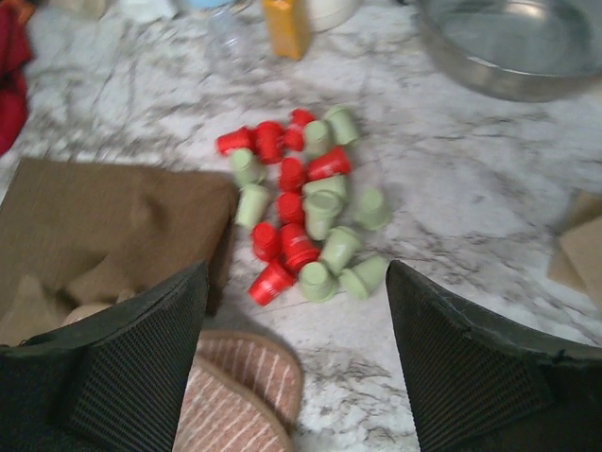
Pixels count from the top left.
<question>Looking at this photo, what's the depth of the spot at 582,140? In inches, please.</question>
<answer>About 16 inches.</answer>
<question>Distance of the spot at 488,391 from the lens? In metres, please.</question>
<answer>About 0.07 metres.</answer>
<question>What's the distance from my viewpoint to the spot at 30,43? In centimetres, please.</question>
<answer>About 59 centimetres.</answer>
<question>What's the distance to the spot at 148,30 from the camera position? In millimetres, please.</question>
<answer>About 559 millimetres.</answer>
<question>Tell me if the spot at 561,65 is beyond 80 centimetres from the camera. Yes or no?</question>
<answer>No.</answer>
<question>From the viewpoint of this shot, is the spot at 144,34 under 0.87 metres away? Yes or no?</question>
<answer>Yes.</answer>
